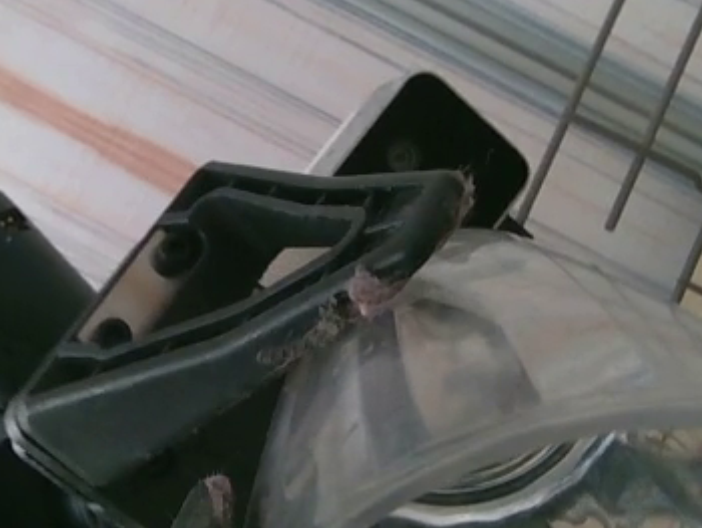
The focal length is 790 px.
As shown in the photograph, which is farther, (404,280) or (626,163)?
(626,163)

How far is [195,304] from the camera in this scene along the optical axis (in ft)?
0.473

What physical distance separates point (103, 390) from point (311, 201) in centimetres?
4.5

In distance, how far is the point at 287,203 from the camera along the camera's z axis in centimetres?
13.0

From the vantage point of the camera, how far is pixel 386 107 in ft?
0.622

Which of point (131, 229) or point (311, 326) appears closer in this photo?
point (311, 326)

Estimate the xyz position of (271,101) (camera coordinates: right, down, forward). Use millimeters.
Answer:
(-76, -154, 745)

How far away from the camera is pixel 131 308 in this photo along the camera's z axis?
0.140 m

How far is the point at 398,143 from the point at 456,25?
0.605 meters

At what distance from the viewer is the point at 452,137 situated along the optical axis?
7.65 inches

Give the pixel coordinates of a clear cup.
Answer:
[566, 382]

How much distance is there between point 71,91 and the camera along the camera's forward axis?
2.355 feet

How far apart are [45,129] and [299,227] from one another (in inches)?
25.90

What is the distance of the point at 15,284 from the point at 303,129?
54.9cm

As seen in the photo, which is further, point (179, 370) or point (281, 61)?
point (281, 61)

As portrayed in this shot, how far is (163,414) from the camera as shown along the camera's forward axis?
117 mm

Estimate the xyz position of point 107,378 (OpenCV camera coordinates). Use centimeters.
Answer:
(-3.8, 1.8, 11.9)

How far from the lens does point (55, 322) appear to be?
221 mm
